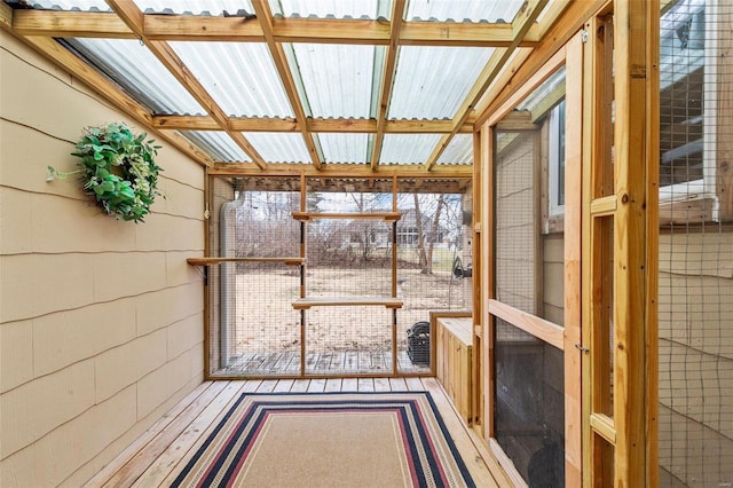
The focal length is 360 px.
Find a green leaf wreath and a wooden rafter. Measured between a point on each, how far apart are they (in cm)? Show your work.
Green leaf wreath: pixel (117, 170), depth ~ 188.4 cm
Wooden rafter: pixel (255, 29), depth ~ 143.0 cm
Offset across the image ~ 99.4 cm
Depth offset = 188.4 - 143.0 = 45.4 cm
Distance = sqrt(offset across the image**2 + depth offset**2) = sqrt(99.4**2 + 45.4**2) = 109.3 cm
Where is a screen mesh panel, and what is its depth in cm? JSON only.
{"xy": [333, 274], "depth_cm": 291.5}
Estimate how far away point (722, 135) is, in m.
1.194
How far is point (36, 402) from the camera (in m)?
1.557
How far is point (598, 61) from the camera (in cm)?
128.7
